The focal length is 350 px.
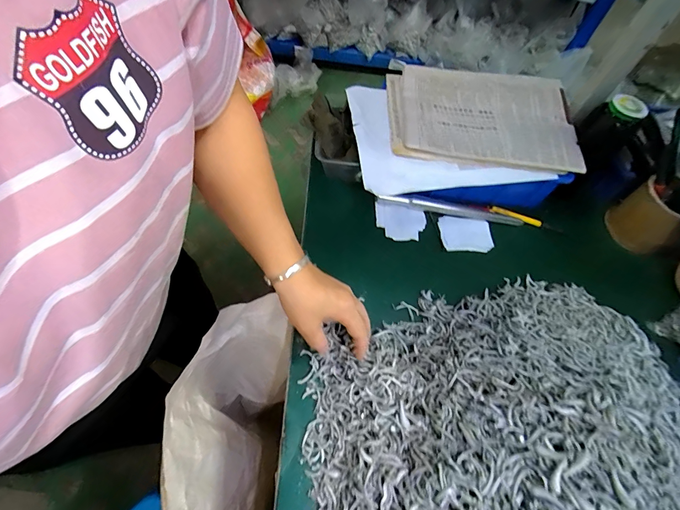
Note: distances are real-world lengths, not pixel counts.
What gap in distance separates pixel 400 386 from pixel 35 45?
0.381m

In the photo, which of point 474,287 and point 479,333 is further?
point 474,287

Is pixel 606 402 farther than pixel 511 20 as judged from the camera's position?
No

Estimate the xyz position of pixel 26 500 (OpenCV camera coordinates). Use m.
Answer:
(-0.771, 0.604, 0.849)

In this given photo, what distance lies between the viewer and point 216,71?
254mm

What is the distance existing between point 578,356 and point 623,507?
0.455 ft

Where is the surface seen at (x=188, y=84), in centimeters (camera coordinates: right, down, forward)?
(-9.1, -10.3, 20.9)

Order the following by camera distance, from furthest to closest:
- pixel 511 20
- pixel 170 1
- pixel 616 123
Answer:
pixel 511 20, pixel 616 123, pixel 170 1

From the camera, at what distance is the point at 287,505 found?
36.1cm

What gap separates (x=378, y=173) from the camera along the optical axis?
497 millimetres

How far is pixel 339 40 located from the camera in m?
1.975

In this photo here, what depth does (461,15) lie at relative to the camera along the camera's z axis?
2.048 meters

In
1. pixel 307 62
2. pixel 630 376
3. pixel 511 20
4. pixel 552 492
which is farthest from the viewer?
pixel 511 20

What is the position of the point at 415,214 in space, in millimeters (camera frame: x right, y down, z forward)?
(123, -66, 561)

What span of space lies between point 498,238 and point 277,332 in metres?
0.379

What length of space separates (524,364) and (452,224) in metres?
0.249

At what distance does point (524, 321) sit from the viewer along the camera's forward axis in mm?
424

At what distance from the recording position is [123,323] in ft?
0.803

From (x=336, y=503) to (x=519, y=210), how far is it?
0.505m

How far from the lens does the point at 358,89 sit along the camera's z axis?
55.4 cm

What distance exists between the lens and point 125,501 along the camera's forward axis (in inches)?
35.05

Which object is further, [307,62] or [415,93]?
[307,62]

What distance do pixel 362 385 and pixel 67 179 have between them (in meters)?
0.330
